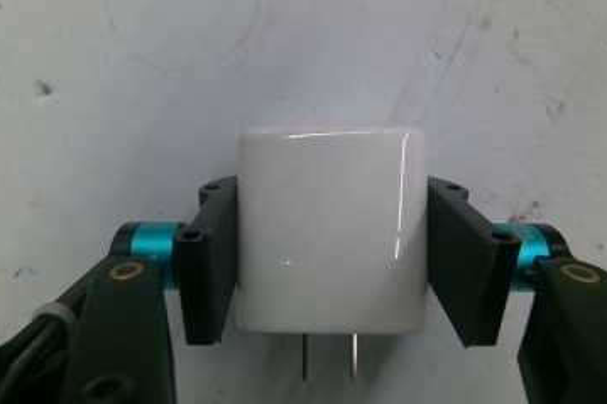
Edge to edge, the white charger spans 4.2 cm.
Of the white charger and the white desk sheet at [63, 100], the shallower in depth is the white charger.
